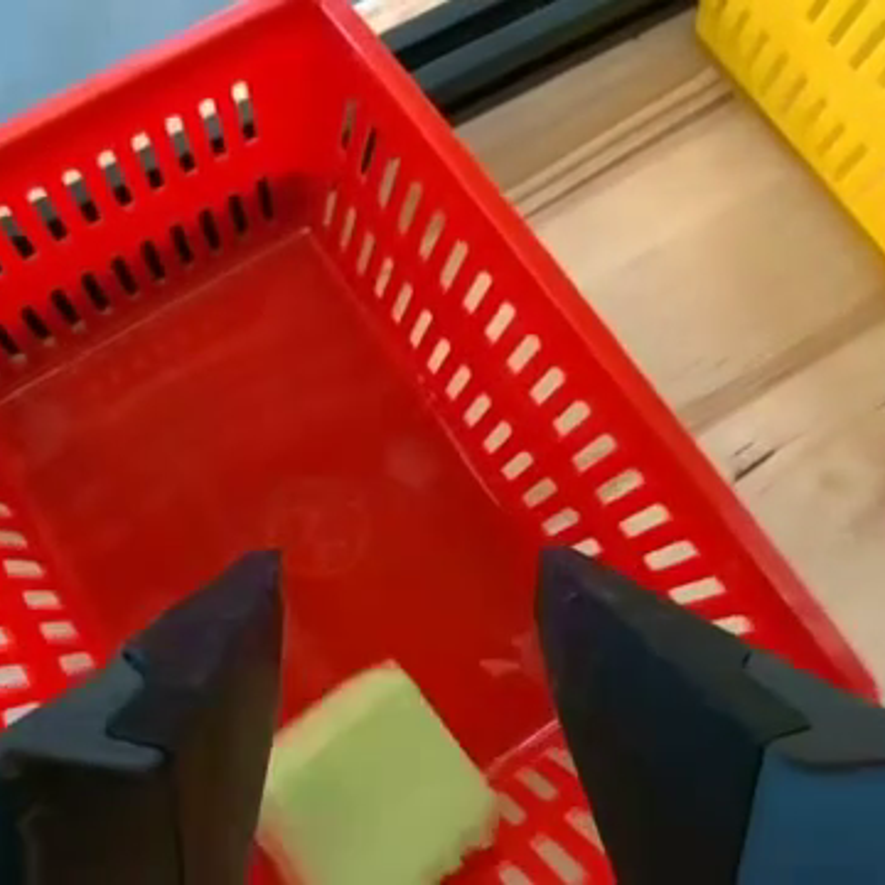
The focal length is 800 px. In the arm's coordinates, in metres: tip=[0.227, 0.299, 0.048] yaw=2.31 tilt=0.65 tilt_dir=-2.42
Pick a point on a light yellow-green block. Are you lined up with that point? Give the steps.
Light yellow-green block: at (379, 775)
Where the gripper would land if lowered straight down: (393, 625)
Gap right in the picture ~ -0.004 m
Gap up in the picture ~ -0.026 m
Picture right, in the arm's axes = (cos(yaw), sin(yaw)) = (cos(2.31), sin(2.31)) = (-0.674, 0.739)
Picture up, in the arm's axes = (-sin(yaw), cos(yaw)) = (-0.739, -0.674)
Move = gap right * picture right + gap up * picture up = -0.004 * (-0.674, 0.739) + (-0.026) * (-0.739, -0.674) = (0.022, 0.015) m
New position = tip + move = (0.227, 0.299) + (0.022, 0.015) = (0.249, 0.314) m
Length of the move = sqrt(0.022**2 + 0.015**2) = 0.027 m
Lined up (within 0.02 m)? 0.027 >= 0.02, so no
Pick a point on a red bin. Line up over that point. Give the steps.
Red bin: at (47, 170)
Where the gripper would land if lowered straight down: (393, 625)
Gap right in the picture ~ -0.062 m
Gap up in the picture ~ 0.074 m
Picture right, in the arm's axes = (cos(yaw), sin(yaw)) = (cos(2.31), sin(2.31)) = (-0.674, 0.739)
Picture up, in the arm's axes = (-sin(yaw), cos(yaw)) = (-0.739, -0.674)
Move = gap right * picture right + gap up * picture up = -0.062 * (-0.674, 0.739) + 0.074 * (-0.739, -0.674) = (-0.013, -0.096) m
New position = tip + move = (0.227, 0.299) + (-0.013, -0.096) = (0.214, 0.203) m
Length of the move = sqrt((-0.013)**2 + (-0.096)**2) = 0.097 m
Lined up already (within 0.02 m)? 0.097 >= 0.02, so no
